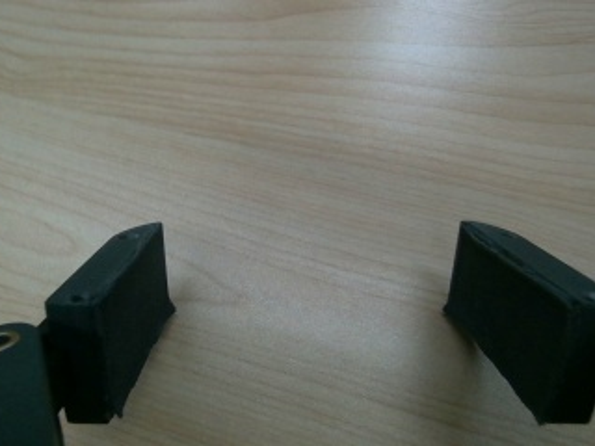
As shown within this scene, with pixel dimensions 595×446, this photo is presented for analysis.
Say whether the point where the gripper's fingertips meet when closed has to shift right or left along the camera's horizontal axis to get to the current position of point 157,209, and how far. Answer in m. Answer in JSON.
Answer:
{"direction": "left", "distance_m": 0.045}

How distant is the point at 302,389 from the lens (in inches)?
3.78

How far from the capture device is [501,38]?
0.162 metres

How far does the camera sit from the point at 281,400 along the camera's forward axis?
0.310 ft

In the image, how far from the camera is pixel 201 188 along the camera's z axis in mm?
123

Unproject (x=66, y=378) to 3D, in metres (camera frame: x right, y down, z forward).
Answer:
(-0.037, 0.025, 0.062)

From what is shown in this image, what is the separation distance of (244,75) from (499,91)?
9.2 cm

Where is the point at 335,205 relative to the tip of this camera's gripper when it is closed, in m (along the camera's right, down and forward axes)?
(0.008, -0.012, 0.009)

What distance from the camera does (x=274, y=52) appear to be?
154 millimetres

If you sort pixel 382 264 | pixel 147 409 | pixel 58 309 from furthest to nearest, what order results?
pixel 382 264
pixel 147 409
pixel 58 309

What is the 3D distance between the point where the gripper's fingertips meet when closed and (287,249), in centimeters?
0.6

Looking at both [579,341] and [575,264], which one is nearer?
[579,341]

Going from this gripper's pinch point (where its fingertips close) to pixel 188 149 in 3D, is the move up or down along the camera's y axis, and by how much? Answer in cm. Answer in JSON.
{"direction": "up", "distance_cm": 3.0}

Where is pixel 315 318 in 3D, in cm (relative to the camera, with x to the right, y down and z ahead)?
(0.4, 2.5, 10.5)

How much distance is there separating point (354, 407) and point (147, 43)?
0.484 ft

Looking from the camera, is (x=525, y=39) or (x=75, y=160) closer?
(x=75, y=160)

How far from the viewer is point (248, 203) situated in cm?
12.1

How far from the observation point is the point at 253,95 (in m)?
0.143

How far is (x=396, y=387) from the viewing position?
97mm

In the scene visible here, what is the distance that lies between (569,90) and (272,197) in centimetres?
11.5

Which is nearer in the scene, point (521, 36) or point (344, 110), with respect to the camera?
point (344, 110)

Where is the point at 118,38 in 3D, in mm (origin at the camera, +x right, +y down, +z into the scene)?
(-71, -74, 156)

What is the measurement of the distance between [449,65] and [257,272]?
10.8 cm

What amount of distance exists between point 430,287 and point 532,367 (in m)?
0.042

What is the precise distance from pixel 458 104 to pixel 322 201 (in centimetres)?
6.3

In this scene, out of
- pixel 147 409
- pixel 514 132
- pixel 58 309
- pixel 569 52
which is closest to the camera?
pixel 58 309

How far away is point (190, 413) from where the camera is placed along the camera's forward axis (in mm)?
92
